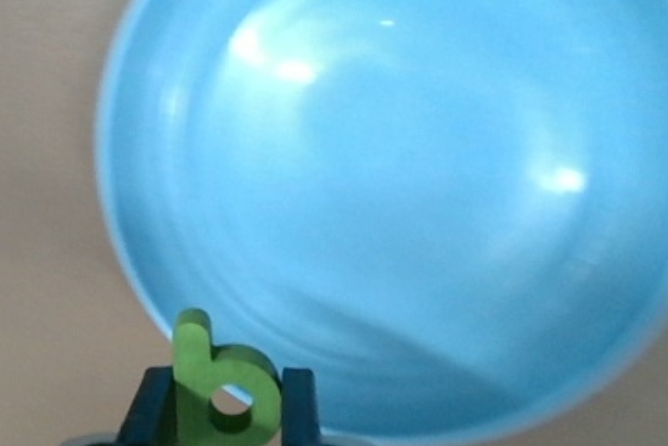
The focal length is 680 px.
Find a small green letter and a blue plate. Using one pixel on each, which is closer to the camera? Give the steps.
Small green letter: pixel (203, 366), depth ~ 15.3 cm
Blue plate: pixel (413, 133), depth ~ 24.1 cm
Comparison: 15.3 < 24.1
Closer: small green letter
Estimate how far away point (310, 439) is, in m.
0.127
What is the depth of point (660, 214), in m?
0.223
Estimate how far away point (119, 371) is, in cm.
26.6
